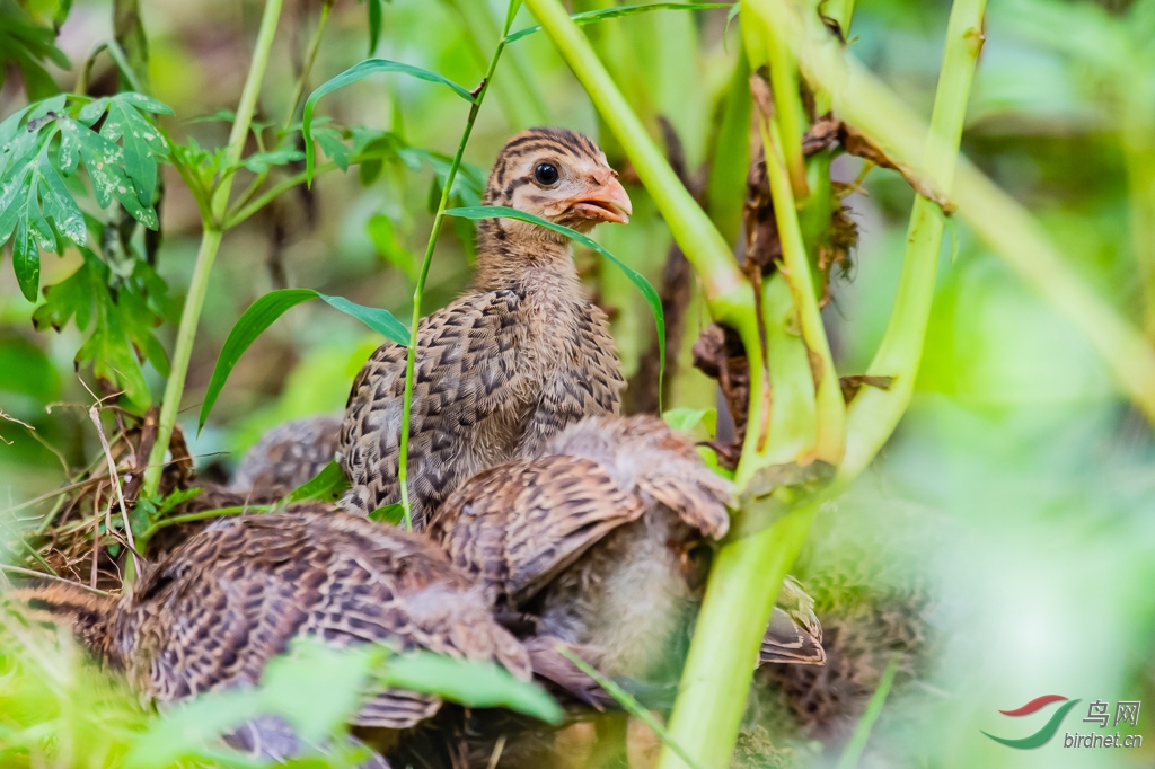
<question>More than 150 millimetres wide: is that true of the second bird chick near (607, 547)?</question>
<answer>No.</answer>
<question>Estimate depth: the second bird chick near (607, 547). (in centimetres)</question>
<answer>I'd say 39.9 centimetres.</answer>
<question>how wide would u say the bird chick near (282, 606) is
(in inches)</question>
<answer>About 2.5 inches.</answer>
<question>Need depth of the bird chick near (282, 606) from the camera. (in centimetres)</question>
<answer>About 39.4 centimetres.</answer>
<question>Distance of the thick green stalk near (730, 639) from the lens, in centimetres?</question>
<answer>About 37.4 centimetres from the camera.</answer>
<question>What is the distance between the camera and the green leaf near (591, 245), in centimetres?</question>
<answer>42.3 centimetres.</answer>
